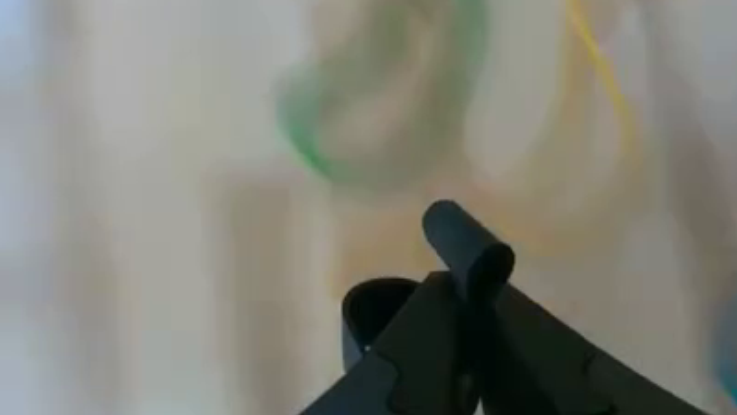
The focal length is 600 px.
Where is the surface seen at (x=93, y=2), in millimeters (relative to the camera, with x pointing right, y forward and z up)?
(-99, 221, 74)

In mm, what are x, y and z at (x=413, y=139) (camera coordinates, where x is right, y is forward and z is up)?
(12, 162, 19)

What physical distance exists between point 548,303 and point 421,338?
7.7 centimetres

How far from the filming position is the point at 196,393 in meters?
0.199

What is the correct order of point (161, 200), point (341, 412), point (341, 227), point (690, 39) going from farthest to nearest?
point (161, 200) > point (341, 227) > point (690, 39) > point (341, 412)

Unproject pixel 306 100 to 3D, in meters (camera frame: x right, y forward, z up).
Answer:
(-0.018, 0.178, 0.032)

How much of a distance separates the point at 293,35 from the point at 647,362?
132 millimetres

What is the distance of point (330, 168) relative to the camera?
0.573 ft

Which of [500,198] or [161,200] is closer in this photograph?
[500,198]

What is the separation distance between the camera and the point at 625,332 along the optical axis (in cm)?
13.7

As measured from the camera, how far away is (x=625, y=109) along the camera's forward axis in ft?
0.448

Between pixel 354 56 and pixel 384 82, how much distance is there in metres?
0.012

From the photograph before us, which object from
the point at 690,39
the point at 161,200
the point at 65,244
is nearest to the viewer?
the point at 690,39

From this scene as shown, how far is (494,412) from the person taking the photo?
8.6 centimetres

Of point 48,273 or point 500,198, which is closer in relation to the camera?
point 500,198

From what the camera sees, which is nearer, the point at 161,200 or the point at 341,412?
the point at 341,412

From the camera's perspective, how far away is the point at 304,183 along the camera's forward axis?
17.9 centimetres

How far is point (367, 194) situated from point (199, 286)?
68mm

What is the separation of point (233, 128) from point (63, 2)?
9.5cm

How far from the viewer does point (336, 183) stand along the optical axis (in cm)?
17.4

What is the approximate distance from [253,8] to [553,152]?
104mm

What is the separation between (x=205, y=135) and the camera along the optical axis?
7.73 inches

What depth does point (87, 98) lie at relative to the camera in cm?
22.2
